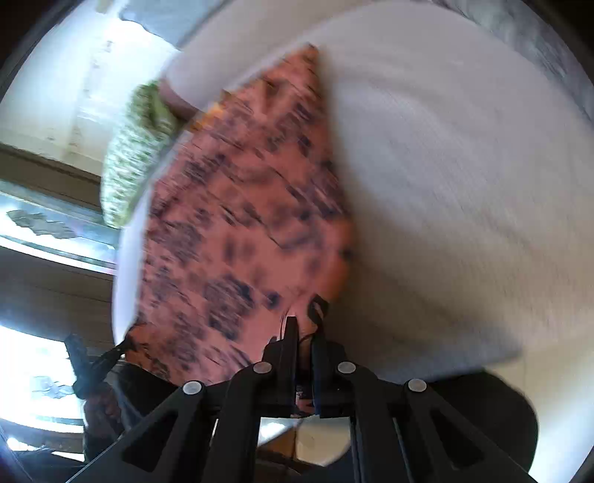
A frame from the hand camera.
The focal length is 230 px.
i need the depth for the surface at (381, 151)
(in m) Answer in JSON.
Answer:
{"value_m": 0.168}
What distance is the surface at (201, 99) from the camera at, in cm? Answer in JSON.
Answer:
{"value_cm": 50.3}
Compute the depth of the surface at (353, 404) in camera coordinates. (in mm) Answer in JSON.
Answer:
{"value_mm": 60}
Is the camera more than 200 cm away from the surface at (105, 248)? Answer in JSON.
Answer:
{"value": false}
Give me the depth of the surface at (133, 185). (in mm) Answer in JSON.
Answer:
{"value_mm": 624}
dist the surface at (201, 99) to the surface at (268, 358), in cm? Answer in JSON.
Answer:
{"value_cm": 70.5}
